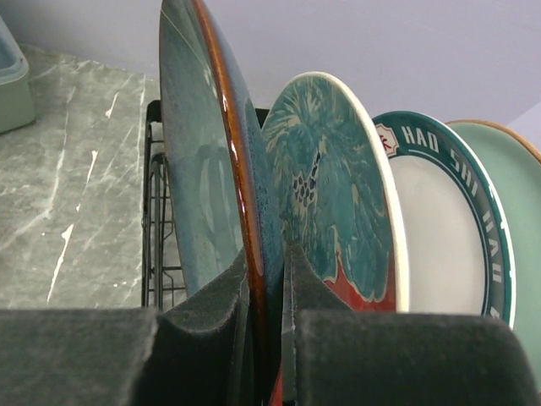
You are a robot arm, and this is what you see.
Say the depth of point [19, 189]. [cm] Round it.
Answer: 49 cm.
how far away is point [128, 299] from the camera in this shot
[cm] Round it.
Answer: 47 cm.
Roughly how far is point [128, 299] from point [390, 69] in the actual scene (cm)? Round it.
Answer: 49 cm.
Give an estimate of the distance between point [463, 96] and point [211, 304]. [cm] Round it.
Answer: 63 cm.
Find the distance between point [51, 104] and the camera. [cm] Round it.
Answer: 55 cm.
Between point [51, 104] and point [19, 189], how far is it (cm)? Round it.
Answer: 14 cm.
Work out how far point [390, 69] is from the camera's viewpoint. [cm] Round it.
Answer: 55 cm.
